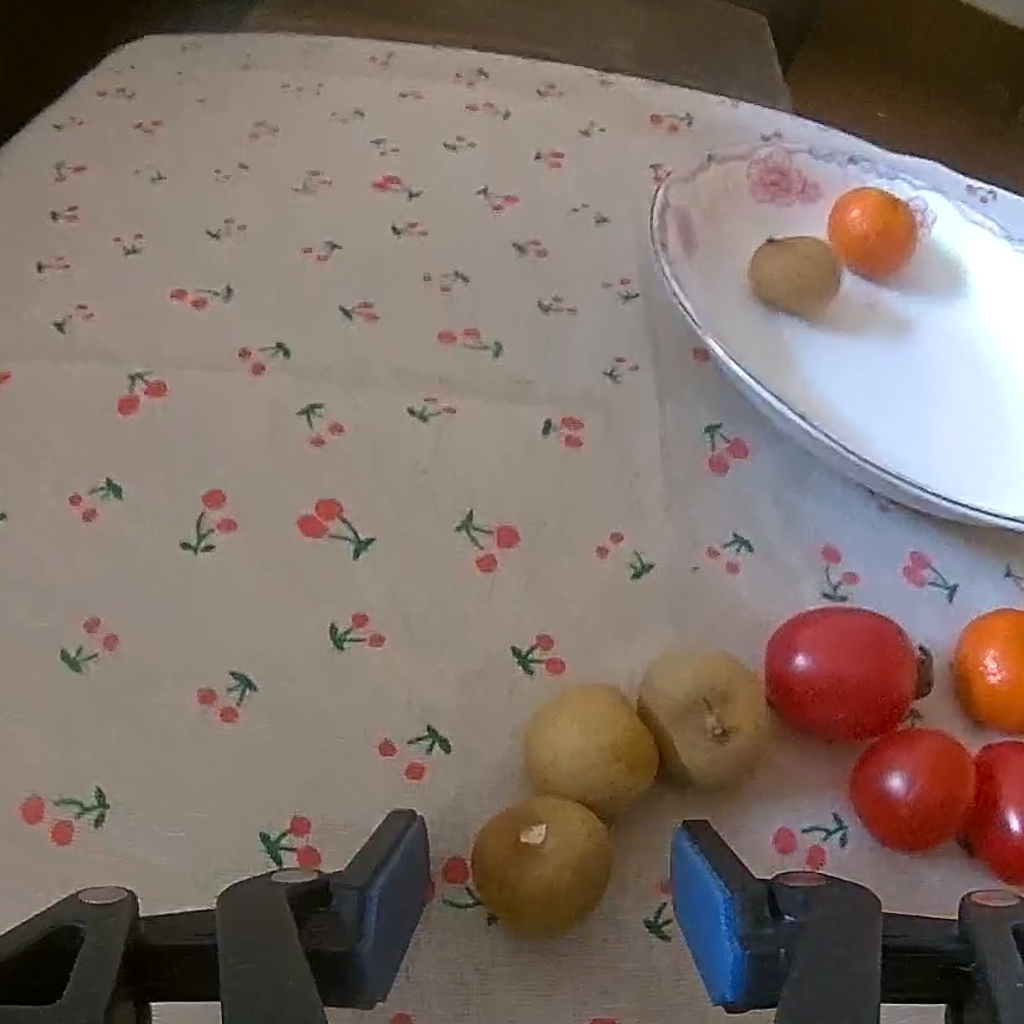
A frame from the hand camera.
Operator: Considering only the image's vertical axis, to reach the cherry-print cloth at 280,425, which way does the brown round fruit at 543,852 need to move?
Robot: up
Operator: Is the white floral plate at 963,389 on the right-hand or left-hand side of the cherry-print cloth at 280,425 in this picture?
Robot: right
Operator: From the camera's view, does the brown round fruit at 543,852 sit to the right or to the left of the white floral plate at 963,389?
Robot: left
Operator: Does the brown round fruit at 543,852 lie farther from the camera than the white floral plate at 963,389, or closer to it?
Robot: closer
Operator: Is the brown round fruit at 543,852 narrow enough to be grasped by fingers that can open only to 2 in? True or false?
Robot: true
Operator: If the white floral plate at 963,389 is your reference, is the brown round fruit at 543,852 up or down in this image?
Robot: down
